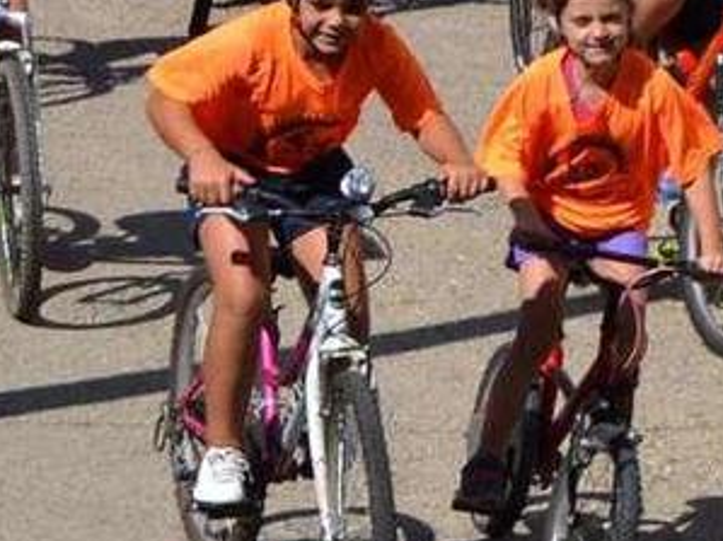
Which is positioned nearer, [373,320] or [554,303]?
[554,303]

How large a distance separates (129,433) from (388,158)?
316 centimetres

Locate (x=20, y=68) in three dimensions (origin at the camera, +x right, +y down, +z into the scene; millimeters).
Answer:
(-983, -582, 10620)

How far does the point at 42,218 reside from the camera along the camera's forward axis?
35.5ft

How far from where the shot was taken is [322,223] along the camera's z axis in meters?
7.97

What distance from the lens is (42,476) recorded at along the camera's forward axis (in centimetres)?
929

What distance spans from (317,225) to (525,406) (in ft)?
2.22

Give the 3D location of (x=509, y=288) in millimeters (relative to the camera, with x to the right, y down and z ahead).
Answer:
(447, 55, 11127)

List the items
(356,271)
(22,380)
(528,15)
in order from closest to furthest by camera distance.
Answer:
1. (356,271)
2. (22,380)
3. (528,15)

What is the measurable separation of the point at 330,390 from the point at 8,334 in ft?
9.97

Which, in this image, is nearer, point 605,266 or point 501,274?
point 605,266

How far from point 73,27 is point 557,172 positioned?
6.60 m

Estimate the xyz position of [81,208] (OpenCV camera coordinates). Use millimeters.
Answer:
(-915, -201, 12000)

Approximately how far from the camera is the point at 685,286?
10.9 metres

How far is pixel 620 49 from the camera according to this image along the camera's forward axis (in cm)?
825

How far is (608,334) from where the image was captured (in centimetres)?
814

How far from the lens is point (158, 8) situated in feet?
49.2

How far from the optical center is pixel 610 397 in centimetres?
820

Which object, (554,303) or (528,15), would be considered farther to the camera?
(528,15)

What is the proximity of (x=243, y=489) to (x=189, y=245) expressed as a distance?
11.7 feet

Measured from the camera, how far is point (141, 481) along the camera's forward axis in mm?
9280

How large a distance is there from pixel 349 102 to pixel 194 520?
1.13 metres

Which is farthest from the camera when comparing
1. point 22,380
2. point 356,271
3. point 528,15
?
point 528,15
